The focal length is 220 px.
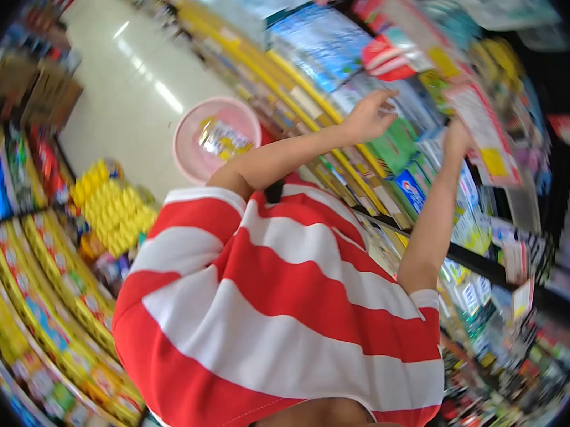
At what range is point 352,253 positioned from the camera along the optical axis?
288 millimetres

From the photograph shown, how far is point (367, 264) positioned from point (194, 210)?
0.757ft

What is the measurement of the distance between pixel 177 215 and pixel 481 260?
503 mm

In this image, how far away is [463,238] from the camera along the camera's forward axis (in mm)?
443

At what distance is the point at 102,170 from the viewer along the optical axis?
0.981m

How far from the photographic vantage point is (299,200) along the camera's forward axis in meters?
0.363

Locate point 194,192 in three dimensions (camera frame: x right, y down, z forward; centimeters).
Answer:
(-10.8, -2.5, 24.5)

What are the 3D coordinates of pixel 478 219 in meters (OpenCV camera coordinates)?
(0.506, 0.015, 0.407)

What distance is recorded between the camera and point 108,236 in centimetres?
108.8

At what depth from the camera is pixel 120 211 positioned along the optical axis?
105.0 cm

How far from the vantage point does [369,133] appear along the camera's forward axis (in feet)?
1.061

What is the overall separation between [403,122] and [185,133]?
779 millimetres

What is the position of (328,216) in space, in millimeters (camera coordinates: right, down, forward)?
(73, 5, 366)

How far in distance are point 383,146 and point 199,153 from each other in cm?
66.7

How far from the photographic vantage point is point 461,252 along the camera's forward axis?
33.2cm

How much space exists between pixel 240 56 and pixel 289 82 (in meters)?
0.223

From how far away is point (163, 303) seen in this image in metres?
0.108

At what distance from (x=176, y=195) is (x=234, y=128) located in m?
0.589
